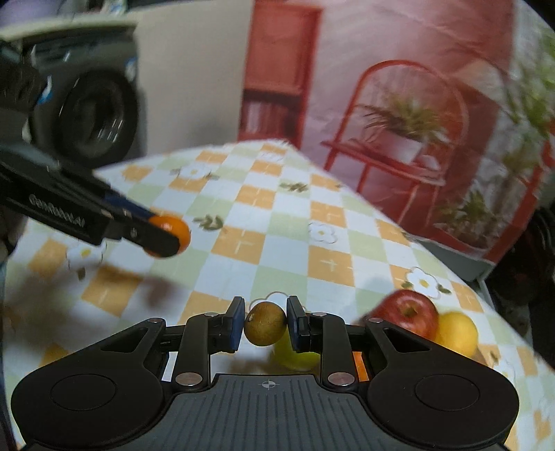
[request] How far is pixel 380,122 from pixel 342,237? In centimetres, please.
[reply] roughly 54.8 cm
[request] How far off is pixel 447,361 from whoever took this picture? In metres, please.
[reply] roughly 0.055 m
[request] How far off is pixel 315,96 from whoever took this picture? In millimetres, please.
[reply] roughly 672 mm
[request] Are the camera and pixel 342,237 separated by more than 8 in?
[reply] yes
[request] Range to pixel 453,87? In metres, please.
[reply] roughly 0.522 m
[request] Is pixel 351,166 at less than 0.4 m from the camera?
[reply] no
